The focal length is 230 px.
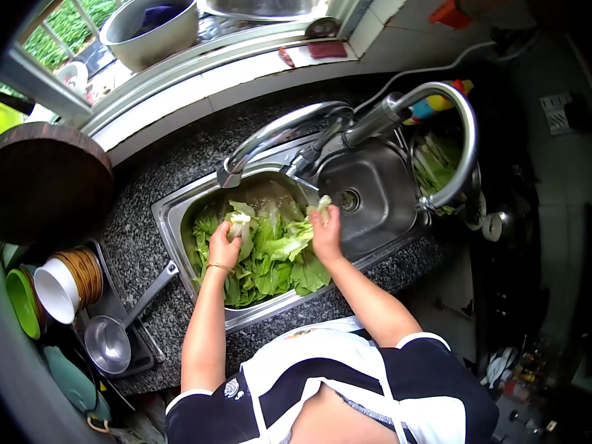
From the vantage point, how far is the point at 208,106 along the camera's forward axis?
414 millimetres

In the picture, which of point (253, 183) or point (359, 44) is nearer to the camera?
point (359, 44)

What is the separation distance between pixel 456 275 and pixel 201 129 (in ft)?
3.495

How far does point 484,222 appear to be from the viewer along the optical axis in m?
0.620

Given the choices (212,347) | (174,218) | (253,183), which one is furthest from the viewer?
(253,183)

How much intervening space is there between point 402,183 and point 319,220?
0.404m

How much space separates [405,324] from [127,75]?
837 millimetres

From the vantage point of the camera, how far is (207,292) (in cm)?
39.7

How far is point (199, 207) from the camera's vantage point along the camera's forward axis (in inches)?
23.46

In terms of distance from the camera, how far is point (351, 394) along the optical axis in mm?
194

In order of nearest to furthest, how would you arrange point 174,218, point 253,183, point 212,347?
point 212,347, point 174,218, point 253,183

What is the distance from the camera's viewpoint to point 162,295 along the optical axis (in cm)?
48.1

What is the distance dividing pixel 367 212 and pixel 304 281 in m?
0.371

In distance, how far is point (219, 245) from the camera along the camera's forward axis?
0.442 meters

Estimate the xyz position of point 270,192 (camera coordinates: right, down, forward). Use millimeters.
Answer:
(-74, -84, 644)

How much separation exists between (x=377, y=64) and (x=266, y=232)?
0.525 meters

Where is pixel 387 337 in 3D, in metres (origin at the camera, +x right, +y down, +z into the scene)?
(0.159, 0.203, 0.342)

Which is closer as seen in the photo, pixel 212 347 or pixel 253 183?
pixel 212 347

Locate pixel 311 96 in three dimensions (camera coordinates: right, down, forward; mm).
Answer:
(37, -329, 534)

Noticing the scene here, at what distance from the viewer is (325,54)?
380mm

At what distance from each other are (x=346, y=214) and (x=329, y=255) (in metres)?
0.345

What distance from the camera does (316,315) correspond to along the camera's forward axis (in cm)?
54.7
